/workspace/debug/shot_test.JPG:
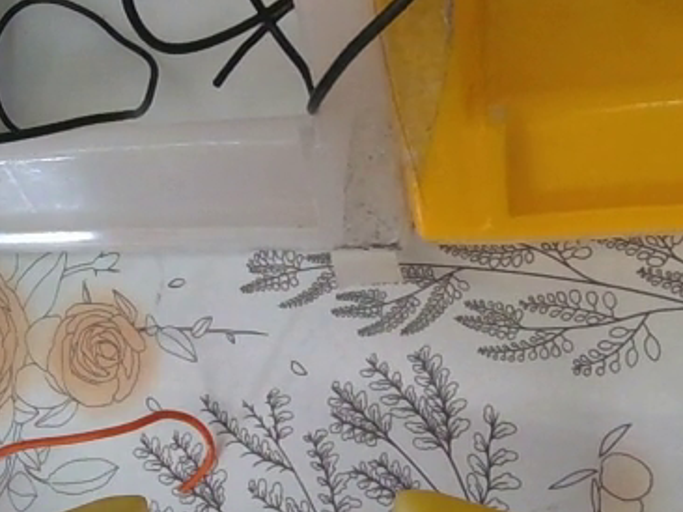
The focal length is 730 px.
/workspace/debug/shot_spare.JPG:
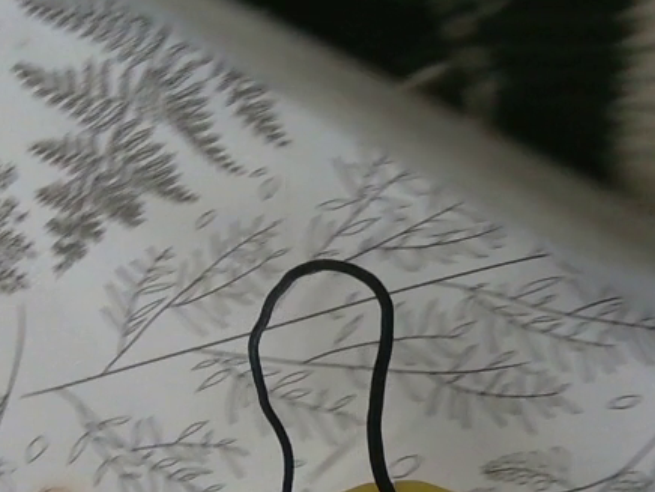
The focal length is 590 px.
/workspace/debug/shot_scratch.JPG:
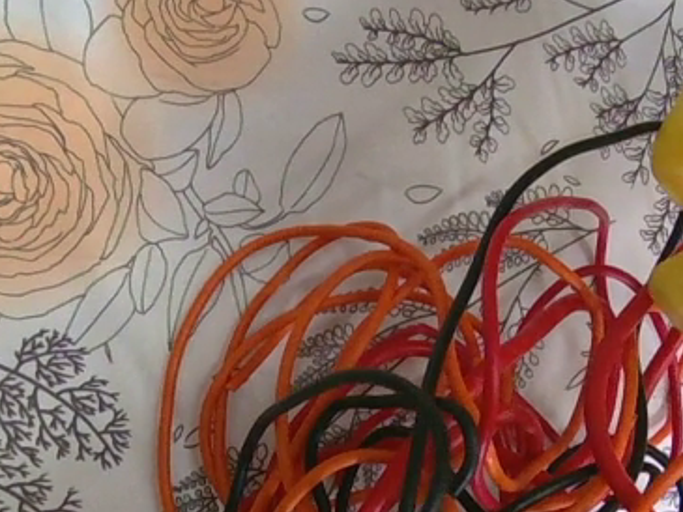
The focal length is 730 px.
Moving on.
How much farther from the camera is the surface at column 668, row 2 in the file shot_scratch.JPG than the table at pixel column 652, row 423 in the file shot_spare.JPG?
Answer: 5.2 cm
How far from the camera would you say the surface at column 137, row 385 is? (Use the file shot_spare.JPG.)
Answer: roughly 14.1 cm
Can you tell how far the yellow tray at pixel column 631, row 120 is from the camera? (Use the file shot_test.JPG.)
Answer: roughly 10.9 cm
